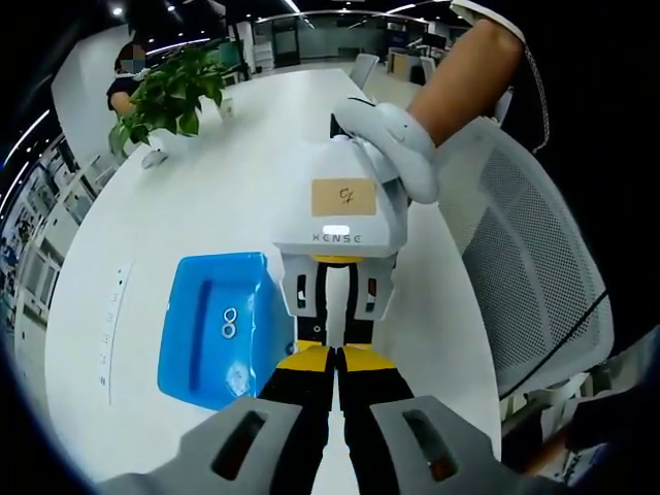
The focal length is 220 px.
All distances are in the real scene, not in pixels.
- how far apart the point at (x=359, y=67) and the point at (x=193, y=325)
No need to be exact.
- Around 132cm
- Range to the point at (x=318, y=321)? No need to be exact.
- Around 16cm
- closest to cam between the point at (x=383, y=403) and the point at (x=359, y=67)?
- The point at (x=383, y=403)
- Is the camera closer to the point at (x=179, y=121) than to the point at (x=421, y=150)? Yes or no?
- No
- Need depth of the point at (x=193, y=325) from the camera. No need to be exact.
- Around 22cm
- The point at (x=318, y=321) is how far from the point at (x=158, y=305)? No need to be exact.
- Around 26cm
